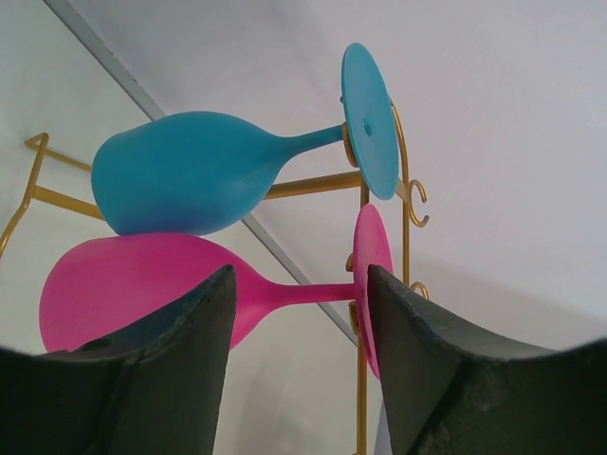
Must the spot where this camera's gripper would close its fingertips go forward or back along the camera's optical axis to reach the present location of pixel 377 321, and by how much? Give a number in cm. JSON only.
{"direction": "back", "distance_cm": 2.2}

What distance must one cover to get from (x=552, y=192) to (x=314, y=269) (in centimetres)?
42.2

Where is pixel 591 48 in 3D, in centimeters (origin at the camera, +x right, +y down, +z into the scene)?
(23.6, -14.9, 30.3)

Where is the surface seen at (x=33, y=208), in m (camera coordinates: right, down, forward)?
(-0.266, -0.020, 0.356)

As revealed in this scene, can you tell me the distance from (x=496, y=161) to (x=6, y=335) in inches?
20.54

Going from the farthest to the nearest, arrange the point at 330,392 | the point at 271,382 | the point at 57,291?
the point at 330,392 > the point at 271,382 > the point at 57,291

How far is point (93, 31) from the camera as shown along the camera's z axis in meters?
0.429

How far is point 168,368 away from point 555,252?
0.569 m

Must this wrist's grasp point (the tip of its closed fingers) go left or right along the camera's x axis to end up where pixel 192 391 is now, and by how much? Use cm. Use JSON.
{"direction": "left", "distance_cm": 2.6}

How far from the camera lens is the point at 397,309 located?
0.102 m

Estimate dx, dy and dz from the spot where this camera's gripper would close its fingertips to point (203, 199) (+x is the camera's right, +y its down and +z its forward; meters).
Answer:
(-0.053, -0.034, 0.050)

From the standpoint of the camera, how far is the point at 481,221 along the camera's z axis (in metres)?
0.496

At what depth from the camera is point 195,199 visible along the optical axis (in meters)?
0.199

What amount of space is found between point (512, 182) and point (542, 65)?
145 millimetres

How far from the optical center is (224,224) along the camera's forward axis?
0.211 m

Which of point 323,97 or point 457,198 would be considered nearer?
point 323,97

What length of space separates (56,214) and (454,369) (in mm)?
419

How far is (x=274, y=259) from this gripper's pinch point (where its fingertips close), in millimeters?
530

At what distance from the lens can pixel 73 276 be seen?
181 millimetres

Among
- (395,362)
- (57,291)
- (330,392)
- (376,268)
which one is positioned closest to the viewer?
(395,362)

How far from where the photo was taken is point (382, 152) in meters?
0.189

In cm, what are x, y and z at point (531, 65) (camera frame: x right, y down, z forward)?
(20.2, -14.5, 32.6)

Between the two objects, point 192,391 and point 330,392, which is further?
point 330,392

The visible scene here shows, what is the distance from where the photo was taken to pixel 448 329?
0.082 m

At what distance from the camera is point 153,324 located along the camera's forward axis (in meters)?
0.087

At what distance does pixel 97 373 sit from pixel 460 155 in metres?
0.439

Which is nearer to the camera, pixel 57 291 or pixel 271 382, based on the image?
pixel 57 291
